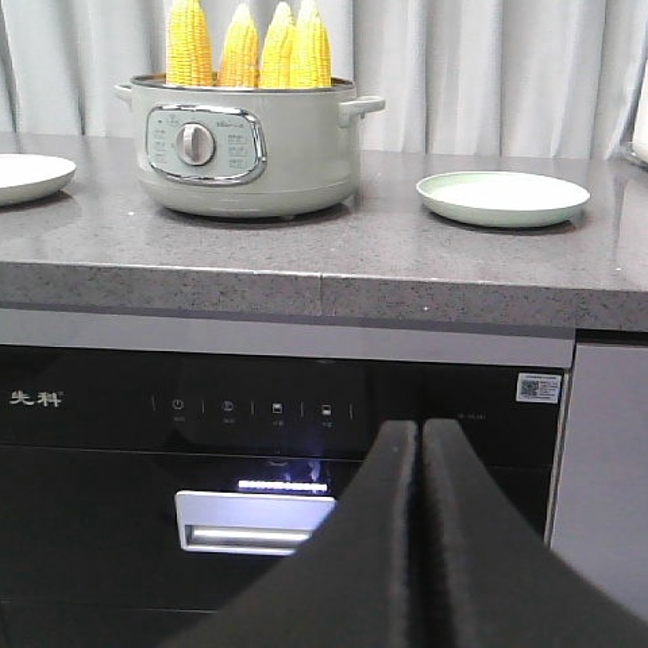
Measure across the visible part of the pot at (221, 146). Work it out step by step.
Real span ≈ 23.5 cm
Opposite edges: (135, 144), (358, 150)
Span in the image = √((358 − 135)² + (150 − 144)²) = 223 px
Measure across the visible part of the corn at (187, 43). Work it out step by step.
Real span ≈ 4.5 cm
Opposite edges: (168, 43), (209, 43)
Span in the image = 209 − 168 = 41 px
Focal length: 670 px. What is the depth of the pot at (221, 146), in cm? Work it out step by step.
Depth = focal length × real span / span in the image = 670 × 23.5 / 223 = 70.6 cm
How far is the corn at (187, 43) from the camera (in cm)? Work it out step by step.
Depth = focal length × real span / span in the image = 670 × 4.5 / 41 = 73.5 cm
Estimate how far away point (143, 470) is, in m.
0.69
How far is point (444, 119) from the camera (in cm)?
119.2
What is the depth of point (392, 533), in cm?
7.8
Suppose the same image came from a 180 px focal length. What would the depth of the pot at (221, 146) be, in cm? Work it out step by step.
Depth = focal length × real span / span in the image = 180 × 23.5 / 223 = 19.0 cm
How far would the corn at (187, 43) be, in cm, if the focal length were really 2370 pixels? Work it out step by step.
Depth = focal length × real span / span in the image = 2370 × 4.5 / 41 = 260.1 cm
